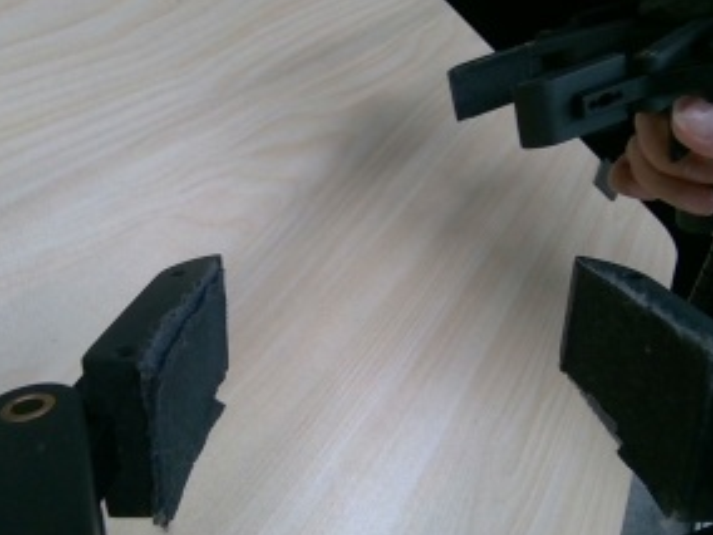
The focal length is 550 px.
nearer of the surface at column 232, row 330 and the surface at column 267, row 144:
surface at column 232, row 330
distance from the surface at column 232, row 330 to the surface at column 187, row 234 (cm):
4.4
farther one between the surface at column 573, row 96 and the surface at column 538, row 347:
surface at column 538, row 347
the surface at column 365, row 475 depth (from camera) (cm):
21.2
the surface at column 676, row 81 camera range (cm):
18.9
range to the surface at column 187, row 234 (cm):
22.1
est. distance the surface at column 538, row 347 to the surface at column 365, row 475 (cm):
13.5
